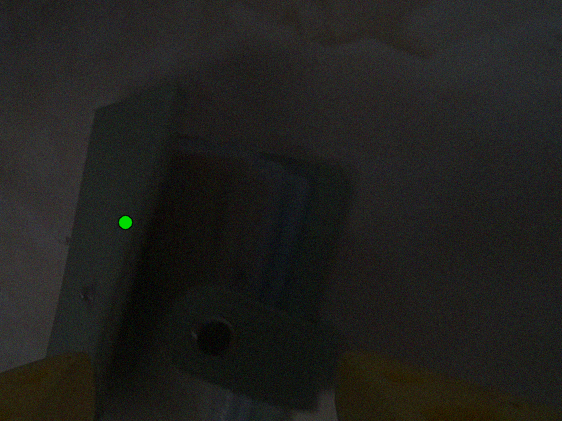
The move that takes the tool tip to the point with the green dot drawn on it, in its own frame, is 2.0cm to the left, 1.5cm up and 3.1cm forward.
